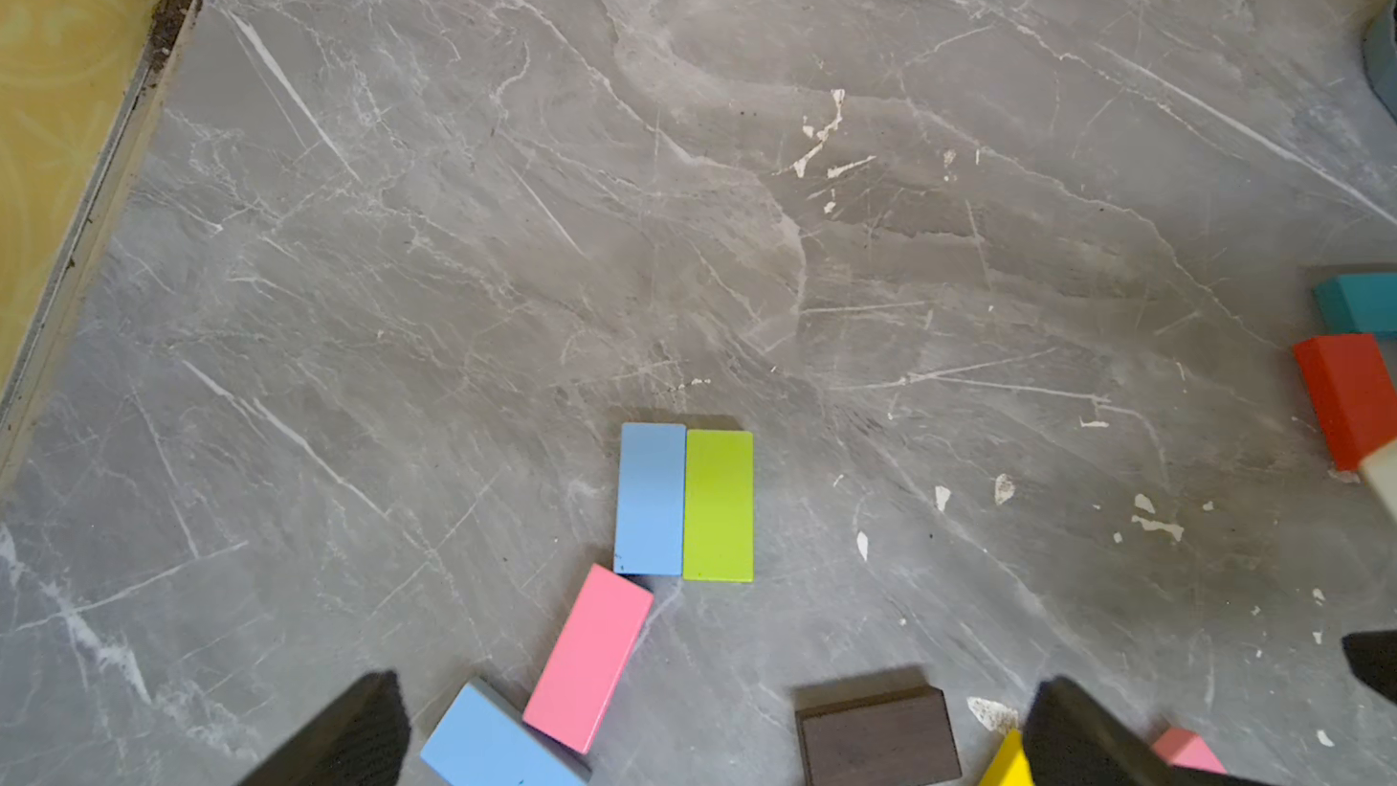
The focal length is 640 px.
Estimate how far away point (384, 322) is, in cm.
31.4
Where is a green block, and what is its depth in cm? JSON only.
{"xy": [720, 452], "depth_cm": 28.5}
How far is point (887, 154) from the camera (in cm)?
35.7
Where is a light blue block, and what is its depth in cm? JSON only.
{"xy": [522, 779], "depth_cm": 24.4}
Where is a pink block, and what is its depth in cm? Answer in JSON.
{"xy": [567, 707], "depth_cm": 25.2}
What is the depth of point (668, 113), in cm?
35.9
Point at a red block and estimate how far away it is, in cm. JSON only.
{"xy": [1340, 360], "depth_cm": 31.3}
